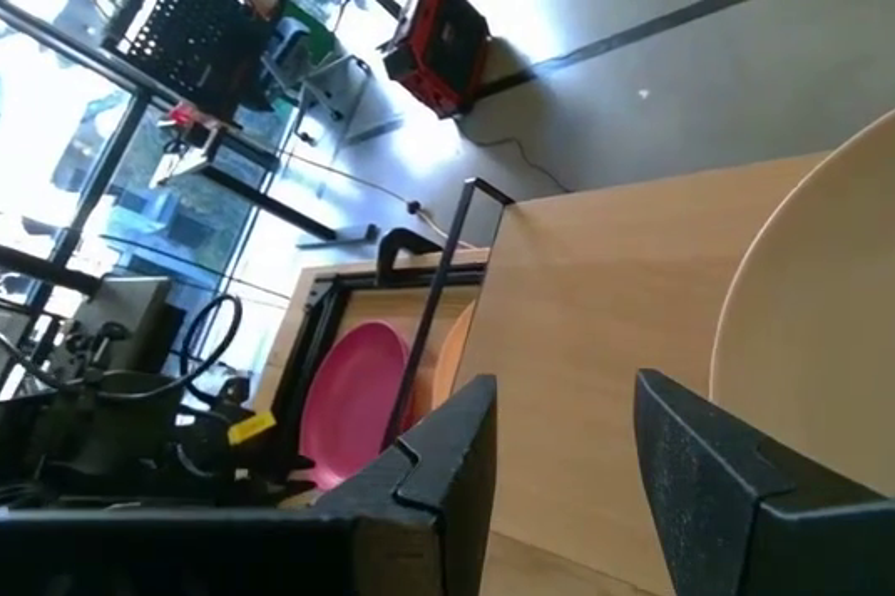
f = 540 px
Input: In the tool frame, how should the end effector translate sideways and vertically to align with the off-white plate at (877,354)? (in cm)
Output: 12 cm right, 3 cm down
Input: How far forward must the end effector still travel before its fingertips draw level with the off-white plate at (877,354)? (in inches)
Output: 3 in
